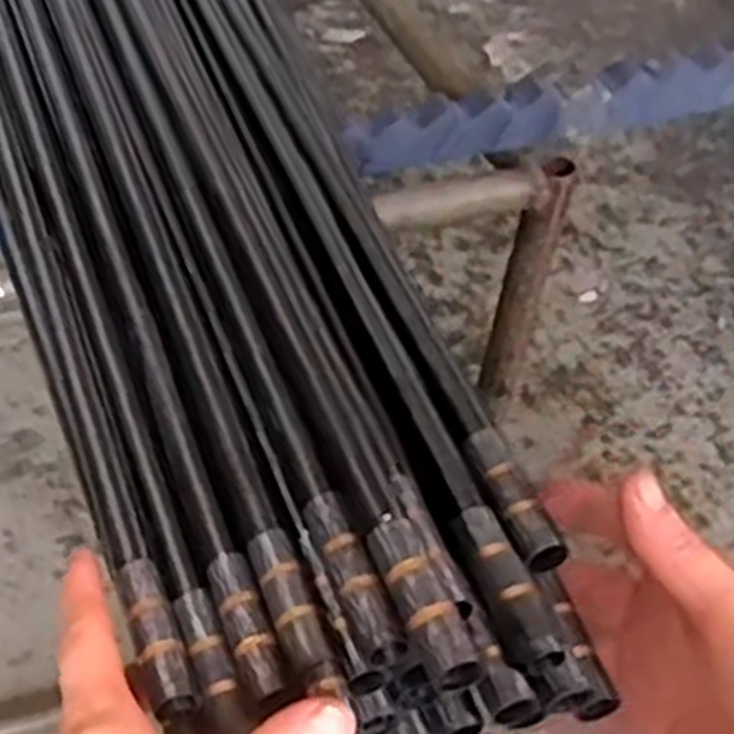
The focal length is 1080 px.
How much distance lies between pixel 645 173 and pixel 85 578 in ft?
4.294

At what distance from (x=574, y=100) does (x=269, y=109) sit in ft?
0.639

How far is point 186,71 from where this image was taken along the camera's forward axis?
1.875 feet

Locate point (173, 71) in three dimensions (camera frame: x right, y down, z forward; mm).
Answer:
(-101, -152, 562)

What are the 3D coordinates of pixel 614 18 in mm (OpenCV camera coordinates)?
(373, -536, 1786)

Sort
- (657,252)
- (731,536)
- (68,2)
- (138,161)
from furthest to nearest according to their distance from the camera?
(657,252)
(731,536)
(68,2)
(138,161)

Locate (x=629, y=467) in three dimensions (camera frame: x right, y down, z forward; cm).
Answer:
(26.4, 10.5, 114.5)

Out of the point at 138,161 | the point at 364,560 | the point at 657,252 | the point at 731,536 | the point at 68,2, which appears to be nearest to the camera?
the point at 364,560

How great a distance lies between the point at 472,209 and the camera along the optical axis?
634 mm

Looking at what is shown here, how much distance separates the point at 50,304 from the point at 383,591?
0.740ft

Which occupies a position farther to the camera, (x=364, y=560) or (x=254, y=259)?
(x=254, y=259)

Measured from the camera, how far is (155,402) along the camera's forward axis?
414 millimetres

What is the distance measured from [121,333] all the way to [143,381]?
0.031 meters

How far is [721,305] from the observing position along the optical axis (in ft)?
4.297

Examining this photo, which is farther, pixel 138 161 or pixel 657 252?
pixel 657 252

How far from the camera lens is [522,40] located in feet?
5.670

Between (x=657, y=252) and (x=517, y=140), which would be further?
(x=657, y=252)

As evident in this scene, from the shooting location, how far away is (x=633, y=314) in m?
1.308

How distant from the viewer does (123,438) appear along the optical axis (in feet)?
1.342

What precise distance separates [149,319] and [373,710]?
0.188m

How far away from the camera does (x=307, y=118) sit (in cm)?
55.7

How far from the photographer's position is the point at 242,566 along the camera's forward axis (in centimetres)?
35.7
